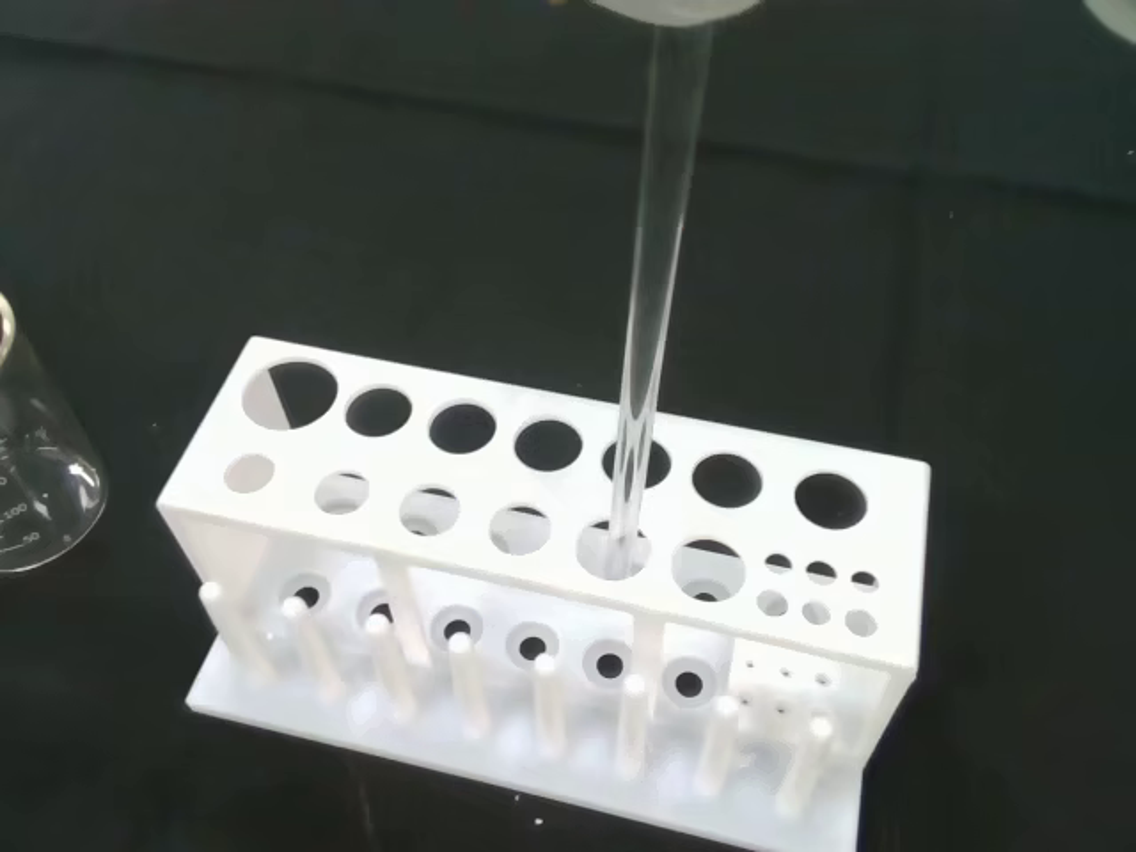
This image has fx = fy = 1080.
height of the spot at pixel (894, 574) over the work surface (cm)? 9.1
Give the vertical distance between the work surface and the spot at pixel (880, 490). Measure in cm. 9.1
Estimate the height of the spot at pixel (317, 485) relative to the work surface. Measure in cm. 9.0
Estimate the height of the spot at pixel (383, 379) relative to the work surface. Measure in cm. 9.1
